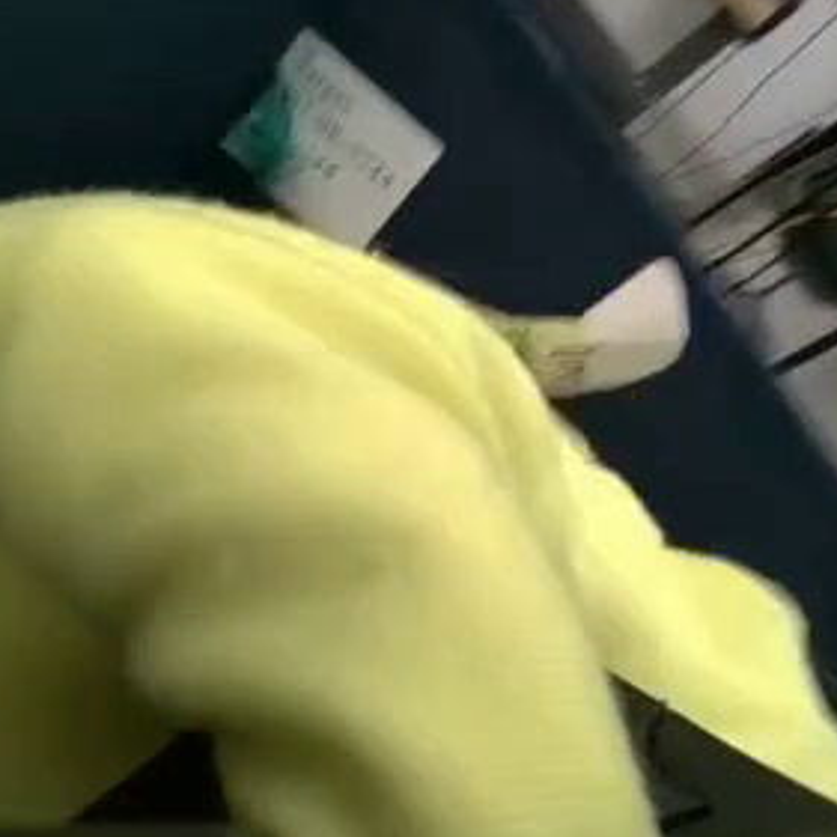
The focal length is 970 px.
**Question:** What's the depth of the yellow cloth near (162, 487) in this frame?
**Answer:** 0.073 m

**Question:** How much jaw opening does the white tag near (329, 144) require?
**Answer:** 0.038 m

